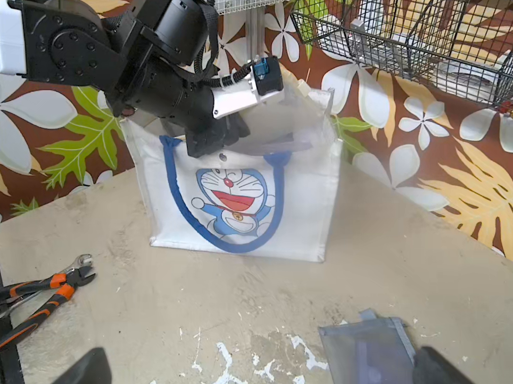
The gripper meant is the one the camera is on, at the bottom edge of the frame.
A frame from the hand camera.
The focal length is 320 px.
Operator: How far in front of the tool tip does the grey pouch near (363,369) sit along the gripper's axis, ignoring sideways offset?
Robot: 218 millimetres
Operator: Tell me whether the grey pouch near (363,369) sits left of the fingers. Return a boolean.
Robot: false
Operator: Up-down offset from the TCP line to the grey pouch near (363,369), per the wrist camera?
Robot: down: 310 millimetres
